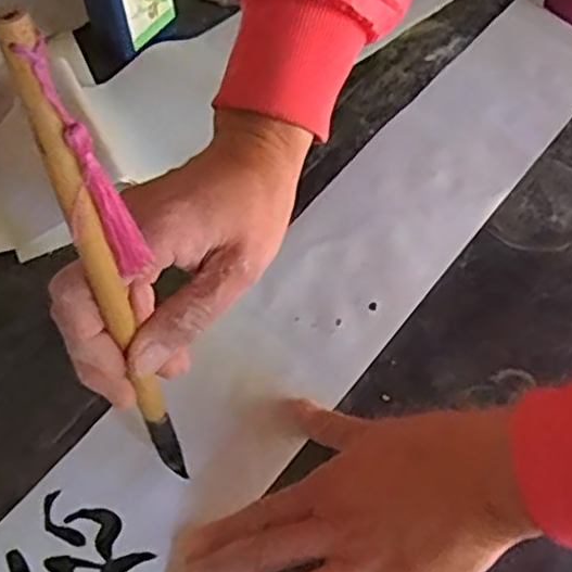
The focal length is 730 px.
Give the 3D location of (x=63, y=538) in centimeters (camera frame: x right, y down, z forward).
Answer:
(-11.5, 13.0, 39.3)

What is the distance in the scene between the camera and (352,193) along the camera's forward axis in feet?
1.59

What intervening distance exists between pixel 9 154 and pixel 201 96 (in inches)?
5.97

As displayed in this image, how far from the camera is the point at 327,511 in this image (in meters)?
0.36

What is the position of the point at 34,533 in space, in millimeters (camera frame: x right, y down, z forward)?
(-131, 127, 393)

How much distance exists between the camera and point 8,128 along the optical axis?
49.3cm

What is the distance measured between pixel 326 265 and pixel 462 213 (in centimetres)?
10.1

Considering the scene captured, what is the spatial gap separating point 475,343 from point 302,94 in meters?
0.20

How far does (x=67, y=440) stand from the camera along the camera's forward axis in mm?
415

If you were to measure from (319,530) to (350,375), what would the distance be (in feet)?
0.34

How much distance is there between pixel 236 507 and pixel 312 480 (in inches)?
2.10

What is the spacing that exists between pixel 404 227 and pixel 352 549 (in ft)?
0.69

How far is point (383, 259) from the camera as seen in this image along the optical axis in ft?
1.54

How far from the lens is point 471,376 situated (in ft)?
1.45

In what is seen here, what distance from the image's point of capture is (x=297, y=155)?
13.64 inches

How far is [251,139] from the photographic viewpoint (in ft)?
1.11

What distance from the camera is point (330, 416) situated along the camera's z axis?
1.346 ft

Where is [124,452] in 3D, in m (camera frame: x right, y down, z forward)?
(-0.089, 0.090, 0.413)
